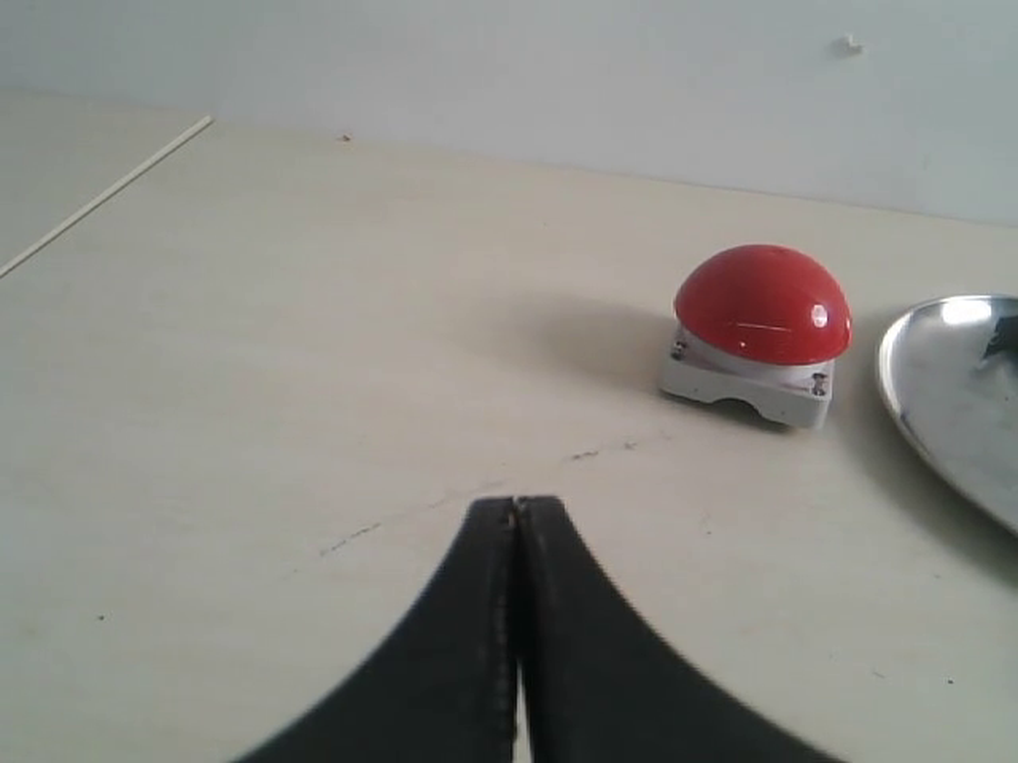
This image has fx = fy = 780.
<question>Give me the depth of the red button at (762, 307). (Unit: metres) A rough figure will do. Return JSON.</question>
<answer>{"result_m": 0.40}</answer>
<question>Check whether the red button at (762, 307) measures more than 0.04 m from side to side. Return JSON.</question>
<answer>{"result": true}</answer>
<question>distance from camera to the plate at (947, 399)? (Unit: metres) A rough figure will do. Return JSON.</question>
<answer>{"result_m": 0.44}</answer>
